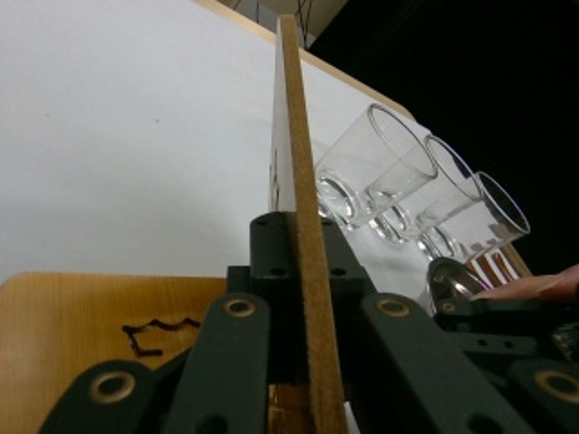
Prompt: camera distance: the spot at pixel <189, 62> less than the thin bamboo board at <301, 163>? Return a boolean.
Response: False

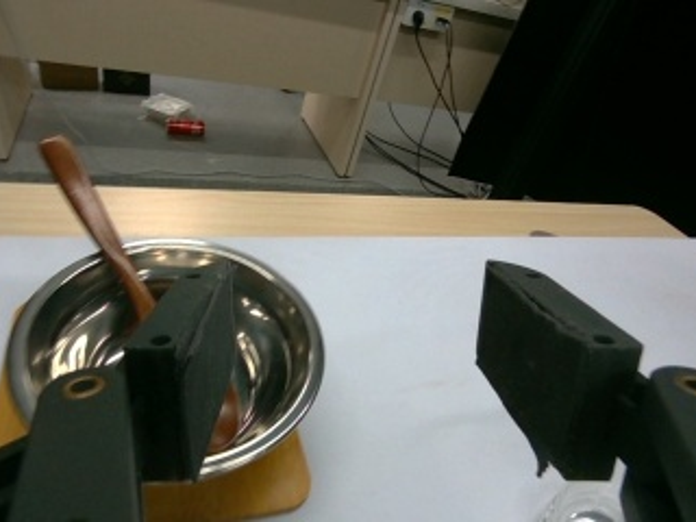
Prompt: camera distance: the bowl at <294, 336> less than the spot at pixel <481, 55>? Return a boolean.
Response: True

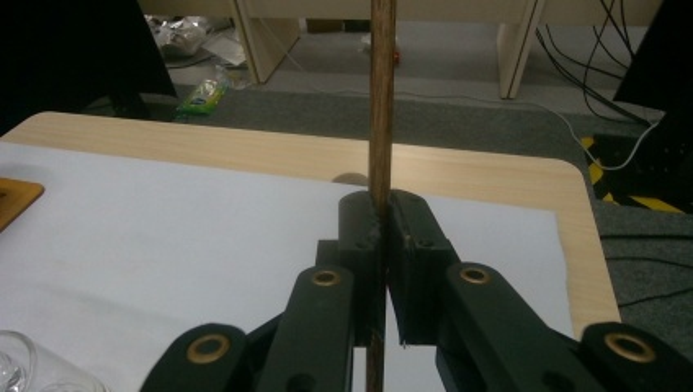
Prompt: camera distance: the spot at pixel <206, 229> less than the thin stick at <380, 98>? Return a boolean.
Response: False

